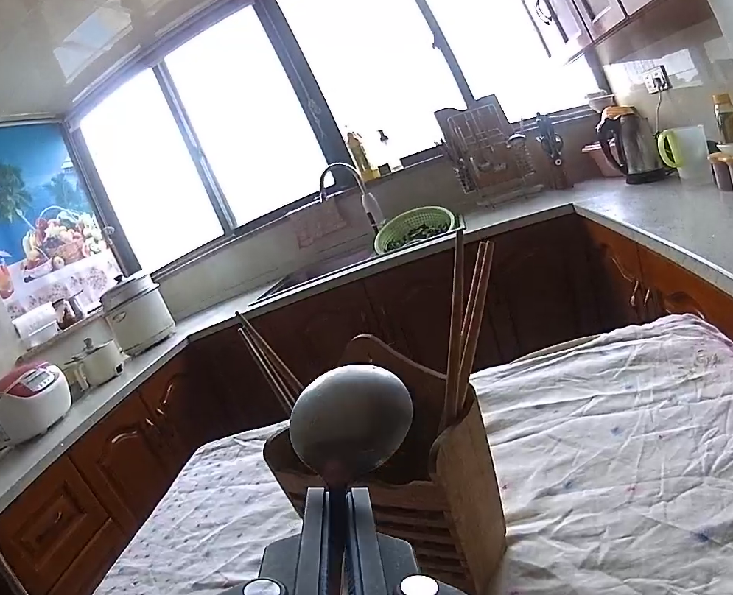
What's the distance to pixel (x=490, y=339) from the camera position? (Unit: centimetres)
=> About 142.7cm from the camera.
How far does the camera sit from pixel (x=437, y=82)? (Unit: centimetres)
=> Approximately 191.0cm.
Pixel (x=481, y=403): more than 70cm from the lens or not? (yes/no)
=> no
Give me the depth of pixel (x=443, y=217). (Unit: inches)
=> The depth is 63.9in.
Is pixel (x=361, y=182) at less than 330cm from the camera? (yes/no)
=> yes
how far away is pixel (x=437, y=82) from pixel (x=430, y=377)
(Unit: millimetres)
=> roughly 1952mm
